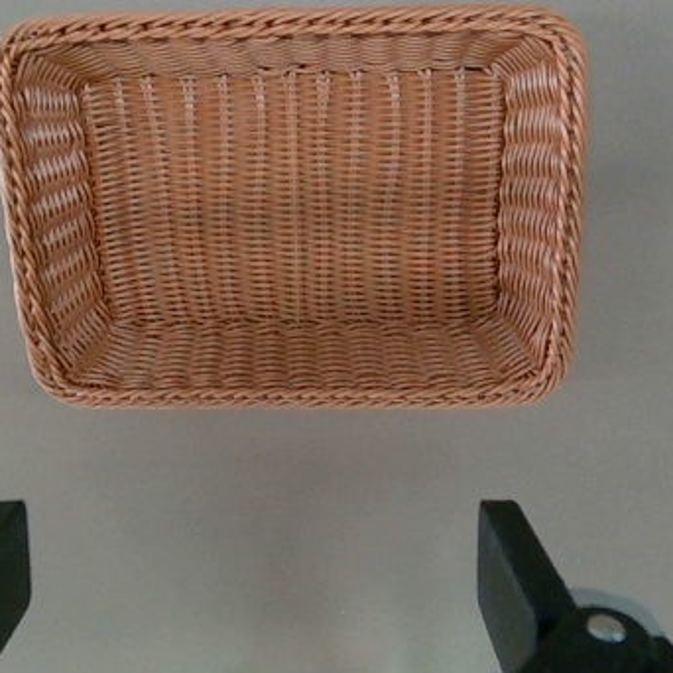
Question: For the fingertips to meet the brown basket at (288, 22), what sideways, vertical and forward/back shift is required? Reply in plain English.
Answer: 0.1 cm to the right, 15.5 cm up and 28.1 cm forward, gripper frame.

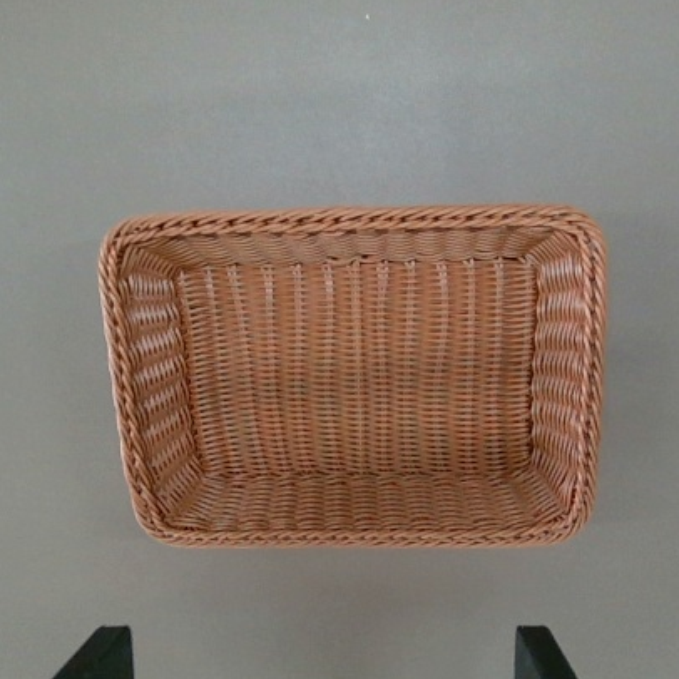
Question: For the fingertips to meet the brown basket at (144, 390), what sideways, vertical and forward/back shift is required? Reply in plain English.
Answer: 15.3 cm to the left, 3.8 cm up and 31.4 cm forward, gripper frame.

